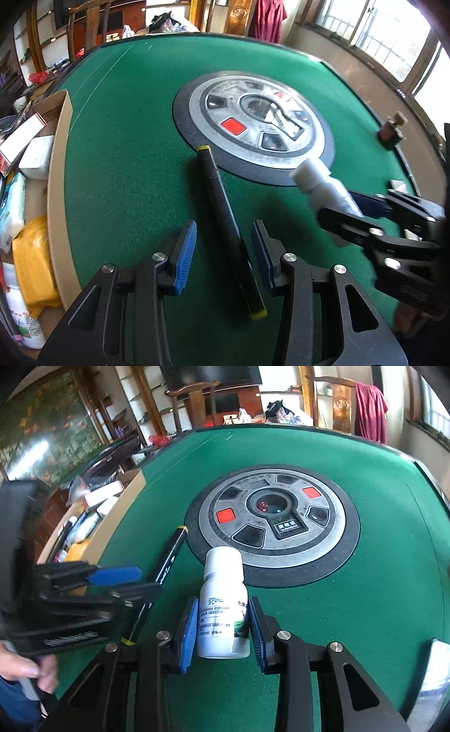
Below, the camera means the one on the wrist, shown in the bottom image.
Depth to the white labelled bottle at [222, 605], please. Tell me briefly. Around 104 mm.
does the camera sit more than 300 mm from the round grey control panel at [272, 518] no
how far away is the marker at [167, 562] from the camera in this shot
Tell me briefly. It's 184 mm away.
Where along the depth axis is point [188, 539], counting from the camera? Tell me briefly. 210 mm from the camera.
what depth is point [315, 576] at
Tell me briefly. 146 mm.
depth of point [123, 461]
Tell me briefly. I'd estimate 1443 mm.
